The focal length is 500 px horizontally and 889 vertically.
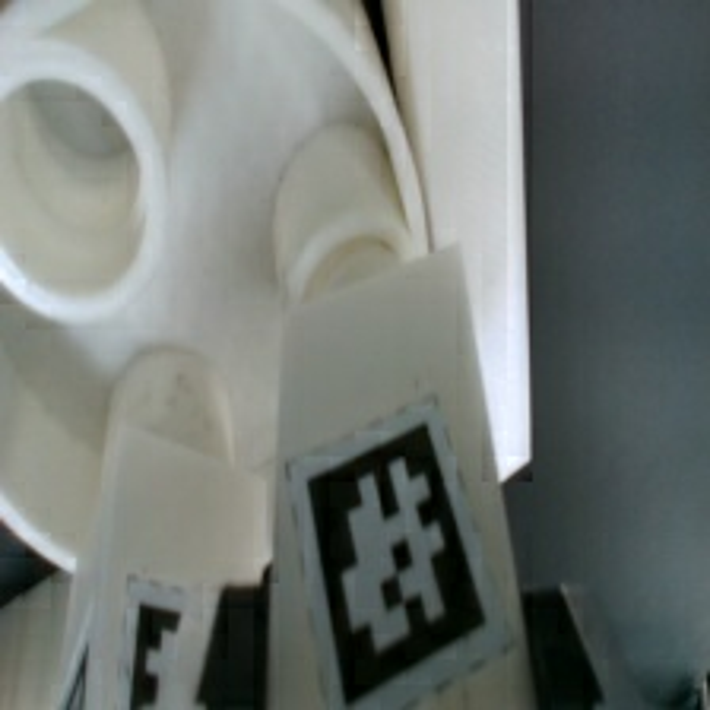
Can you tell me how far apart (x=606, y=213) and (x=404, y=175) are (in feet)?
0.306

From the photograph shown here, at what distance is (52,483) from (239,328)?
49 millimetres

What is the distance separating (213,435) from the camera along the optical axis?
128mm

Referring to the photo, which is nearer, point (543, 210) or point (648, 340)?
point (543, 210)

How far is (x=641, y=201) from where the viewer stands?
0.538ft

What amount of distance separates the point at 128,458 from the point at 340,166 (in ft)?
0.194

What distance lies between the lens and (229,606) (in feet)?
0.245

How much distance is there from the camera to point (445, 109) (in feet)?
0.318

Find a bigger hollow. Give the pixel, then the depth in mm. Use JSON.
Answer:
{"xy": [90, 144], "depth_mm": 107}

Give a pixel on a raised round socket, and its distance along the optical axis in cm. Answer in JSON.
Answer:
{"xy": [334, 217], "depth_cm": 10.8}

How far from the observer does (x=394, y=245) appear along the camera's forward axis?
11.1 cm

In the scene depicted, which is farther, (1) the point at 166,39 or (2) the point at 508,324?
(2) the point at 508,324

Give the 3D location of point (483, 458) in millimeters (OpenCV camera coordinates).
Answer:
(18, 9, 74)

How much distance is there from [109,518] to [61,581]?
0.086 meters

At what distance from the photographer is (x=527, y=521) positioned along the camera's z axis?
9.15 inches

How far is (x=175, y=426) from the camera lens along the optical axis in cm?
12.1

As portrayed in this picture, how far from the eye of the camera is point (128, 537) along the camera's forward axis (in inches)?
4.13

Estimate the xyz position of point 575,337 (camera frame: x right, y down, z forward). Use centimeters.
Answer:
(7.9, -0.2, 18.5)

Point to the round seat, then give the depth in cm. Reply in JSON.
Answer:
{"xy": [96, 353], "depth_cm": 12.6}

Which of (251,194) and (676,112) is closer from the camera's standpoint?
(251,194)
